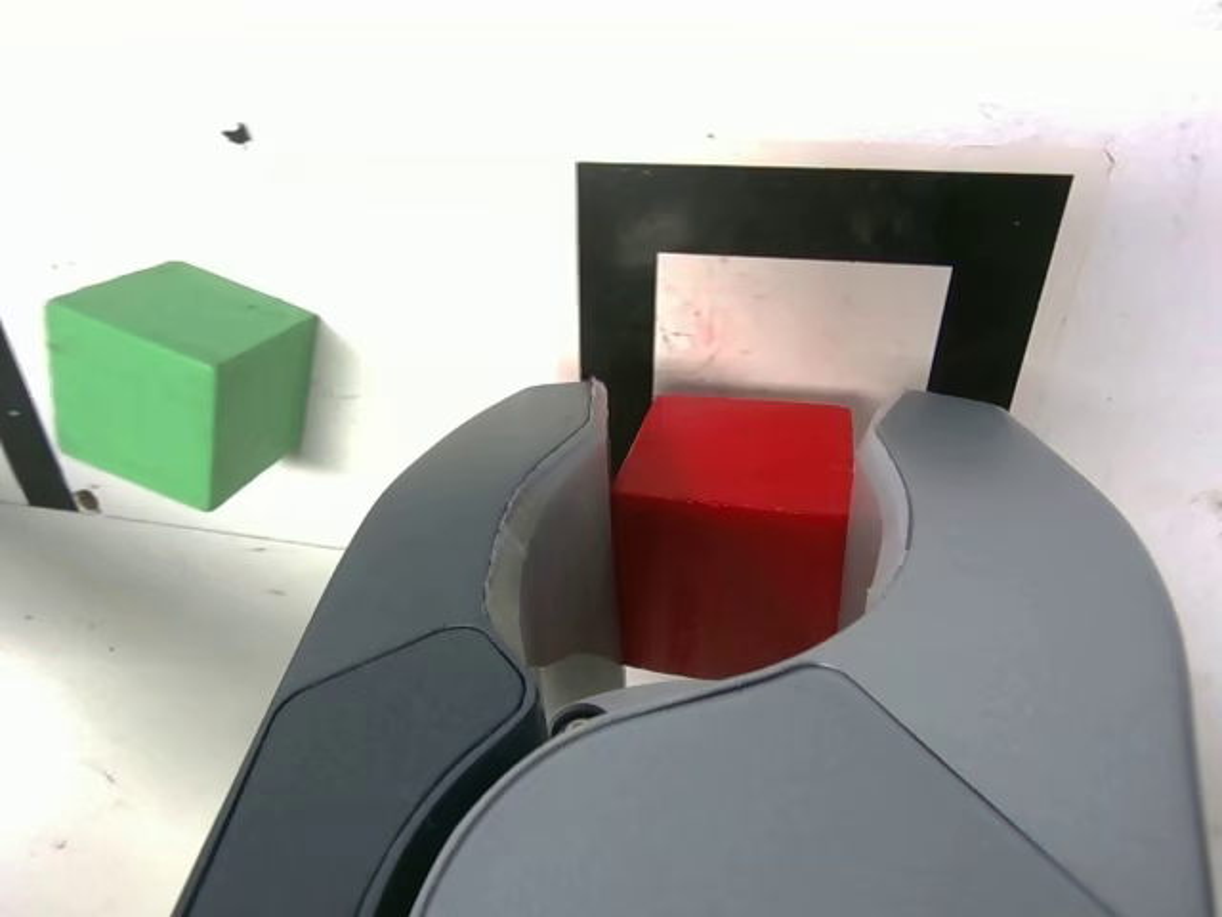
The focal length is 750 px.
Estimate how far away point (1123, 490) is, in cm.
16.7
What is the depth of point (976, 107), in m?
0.14
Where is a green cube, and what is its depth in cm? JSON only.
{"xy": [180, 367], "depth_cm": 15.6}
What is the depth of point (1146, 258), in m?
0.14
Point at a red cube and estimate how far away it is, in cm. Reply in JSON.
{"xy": [722, 583], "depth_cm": 12.8}
